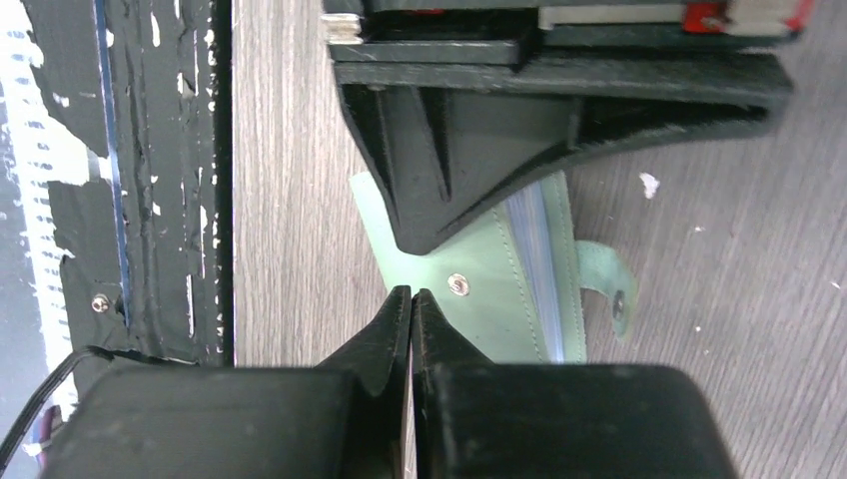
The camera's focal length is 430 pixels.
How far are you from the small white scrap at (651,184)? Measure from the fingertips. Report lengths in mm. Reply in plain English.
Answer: Distance from the claw tips to the small white scrap at (651,184) is estimated at 110 millimeters.
